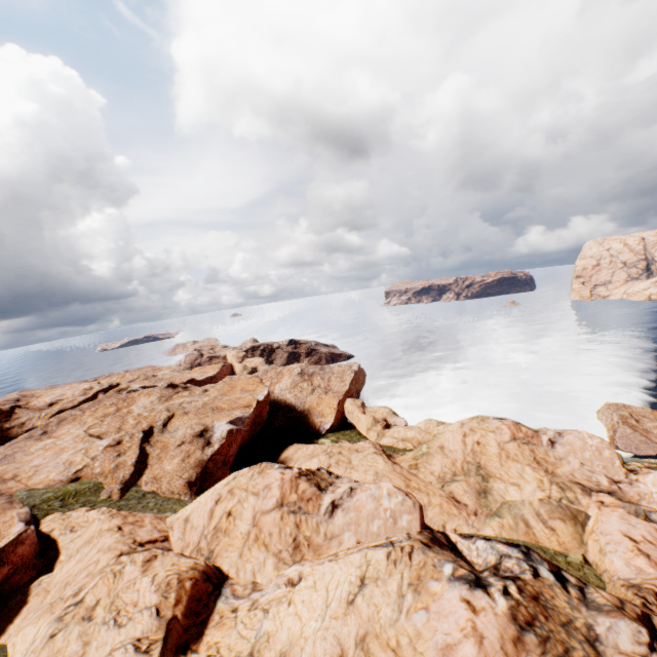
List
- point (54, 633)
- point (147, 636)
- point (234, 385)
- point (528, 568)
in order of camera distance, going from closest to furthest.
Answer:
point (528, 568), point (147, 636), point (54, 633), point (234, 385)

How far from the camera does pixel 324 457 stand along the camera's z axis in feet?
122

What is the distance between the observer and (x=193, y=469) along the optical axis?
35250mm

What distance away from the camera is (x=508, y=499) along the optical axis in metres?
28.9

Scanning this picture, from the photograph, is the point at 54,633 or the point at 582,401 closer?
the point at 54,633

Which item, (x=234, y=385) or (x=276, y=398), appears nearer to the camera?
(x=234, y=385)

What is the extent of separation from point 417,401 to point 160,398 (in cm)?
5000

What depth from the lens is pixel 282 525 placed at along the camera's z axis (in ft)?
73.6

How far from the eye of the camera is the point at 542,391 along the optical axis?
212 feet

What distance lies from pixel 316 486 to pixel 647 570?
20.9 m

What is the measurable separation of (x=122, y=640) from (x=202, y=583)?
12.6 ft

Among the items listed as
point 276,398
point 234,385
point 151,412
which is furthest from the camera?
point 276,398

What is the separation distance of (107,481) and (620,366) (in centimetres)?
9460

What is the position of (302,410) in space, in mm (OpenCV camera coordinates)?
(-5003, 15597, 62781)

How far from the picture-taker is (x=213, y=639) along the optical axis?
51.1 feet

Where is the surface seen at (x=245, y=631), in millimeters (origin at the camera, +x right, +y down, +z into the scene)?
(-3799, 13945, 15102)

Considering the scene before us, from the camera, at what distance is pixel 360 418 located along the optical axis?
55.5m

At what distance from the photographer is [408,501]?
2381 centimetres

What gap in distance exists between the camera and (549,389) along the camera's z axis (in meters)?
65.2

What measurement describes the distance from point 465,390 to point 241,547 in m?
60.3

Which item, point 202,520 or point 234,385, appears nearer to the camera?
point 202,520

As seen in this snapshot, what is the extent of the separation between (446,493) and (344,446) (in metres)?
12.8

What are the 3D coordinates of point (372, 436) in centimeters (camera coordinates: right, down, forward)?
(691, 1715, 5203)
